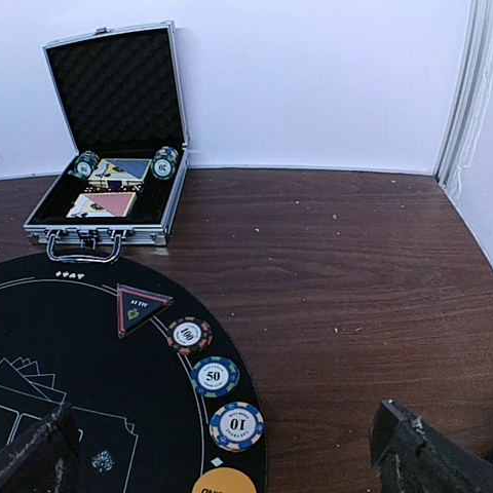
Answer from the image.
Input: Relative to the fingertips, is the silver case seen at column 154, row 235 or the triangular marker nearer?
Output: triangular marker
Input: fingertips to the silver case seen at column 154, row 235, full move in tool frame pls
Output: 8.6 cm left, then 7.4 cm down, then 32.8 cm forward
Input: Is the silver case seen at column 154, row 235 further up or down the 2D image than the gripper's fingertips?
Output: up
